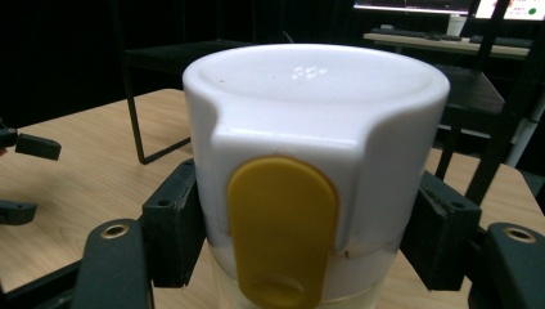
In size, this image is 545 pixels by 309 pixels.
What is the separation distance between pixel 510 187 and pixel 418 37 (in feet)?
4.628

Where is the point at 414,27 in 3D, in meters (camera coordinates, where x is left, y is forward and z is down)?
(-0.935, 1.814, -0.837)

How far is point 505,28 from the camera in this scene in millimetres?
1549

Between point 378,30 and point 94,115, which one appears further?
point 378,30

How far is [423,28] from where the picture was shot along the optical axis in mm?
1791

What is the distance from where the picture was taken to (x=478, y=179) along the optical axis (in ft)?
0.520

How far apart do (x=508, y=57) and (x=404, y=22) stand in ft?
2.555

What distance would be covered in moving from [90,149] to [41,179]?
78 millimetres

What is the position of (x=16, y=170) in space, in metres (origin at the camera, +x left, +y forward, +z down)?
(0.320, 0.347, 0.019)

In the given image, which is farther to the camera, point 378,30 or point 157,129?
point 378,30

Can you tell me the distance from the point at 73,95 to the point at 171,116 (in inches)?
35.62

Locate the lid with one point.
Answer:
(307, 116)

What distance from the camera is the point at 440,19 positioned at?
5.653 feet

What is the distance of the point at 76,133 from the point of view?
0.444 m

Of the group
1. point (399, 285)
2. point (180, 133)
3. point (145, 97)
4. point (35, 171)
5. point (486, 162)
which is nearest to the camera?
point (486, 162)

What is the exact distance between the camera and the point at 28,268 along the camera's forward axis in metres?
0.233

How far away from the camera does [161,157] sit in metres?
0.397

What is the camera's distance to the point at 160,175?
358 mm
